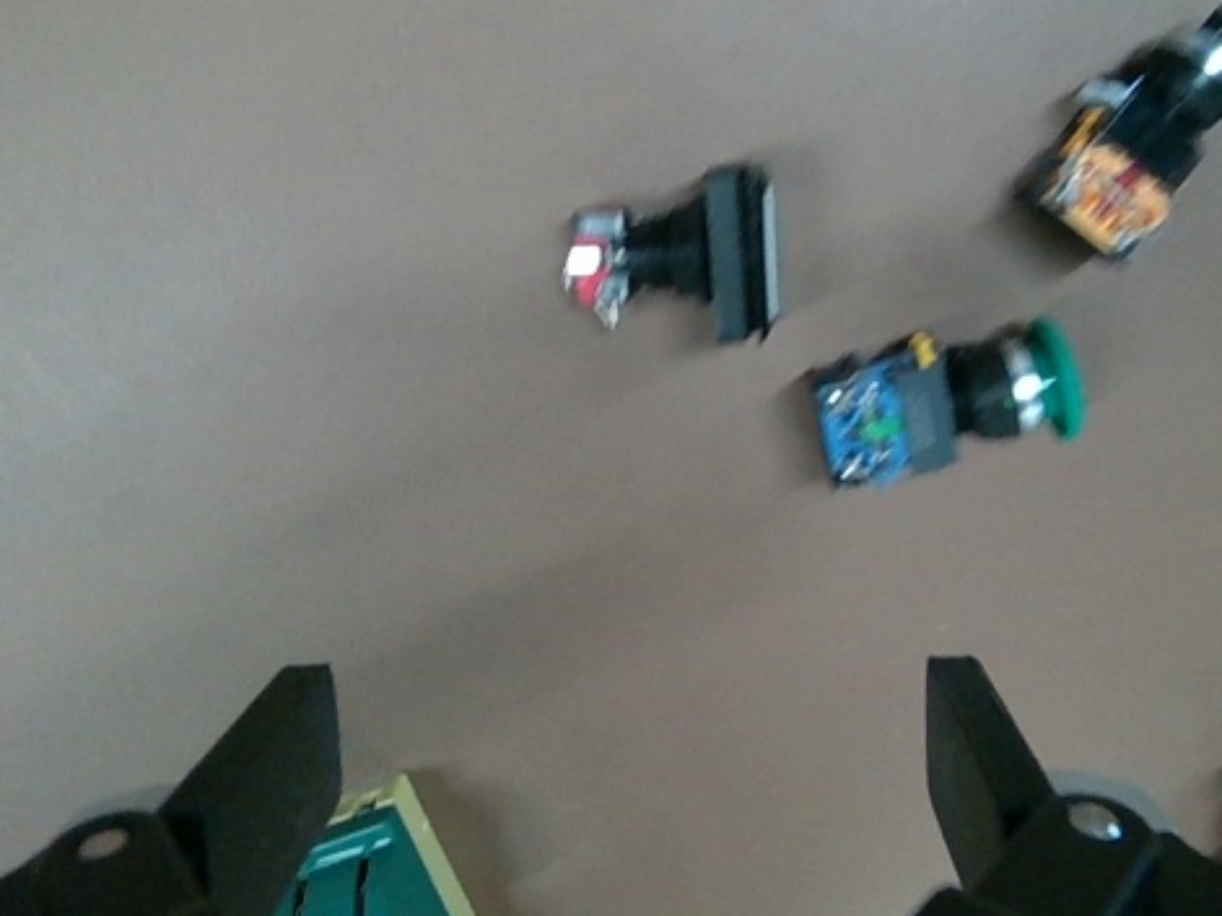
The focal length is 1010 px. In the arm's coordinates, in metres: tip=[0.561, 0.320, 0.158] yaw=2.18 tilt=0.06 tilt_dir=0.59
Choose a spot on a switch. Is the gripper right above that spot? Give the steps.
Switch: pixel (382, 878)
Where the gripper would land: (660, 412)
Offset right in the image ≈ -0.090 m
Offset up in the image ≈ -0.141 m
Image right, in the arm's axes = (cos(yaw), sin(yaw)) = (cos(2.18), sin(2.18)) = (-0.572, 0.820)
Image up, in the arm's axes = (-sin(yaw), cos(yaw)) = (-0.820, -0.572)
Move = offset right × image right + offset up × image up = -0.090 × (-0.572, 0.820) + (-0.141) × (-0.820, -0.572) = (0.167, 0.007) m
Target = tip + move = (0.561, 0.320) + (0.167, 0.007) = (0.728, 0.327) m
Length of the move = √(0.167² + 0.007²) = 0.167 m
Lined up (within 0.02 m)? 0.167 ≥ 0.02, so no
